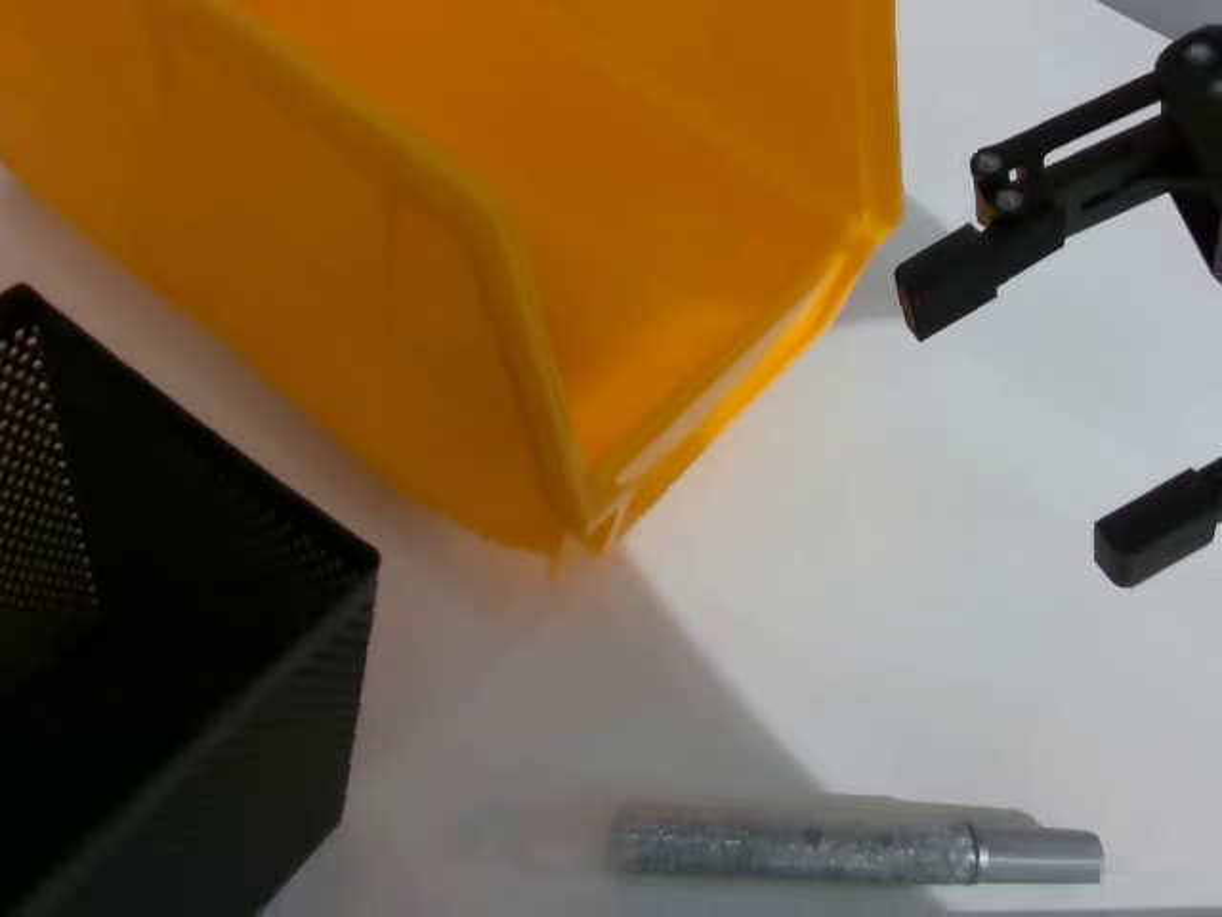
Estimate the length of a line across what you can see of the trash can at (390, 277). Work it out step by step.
True size ≈ 19.0 cm
Endpoints: (138, 277), (858, 277)
Size in pixels = 858 − 138 = 720 px
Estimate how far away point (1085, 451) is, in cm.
35.5
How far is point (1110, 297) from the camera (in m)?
0.399
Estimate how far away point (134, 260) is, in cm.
30.9
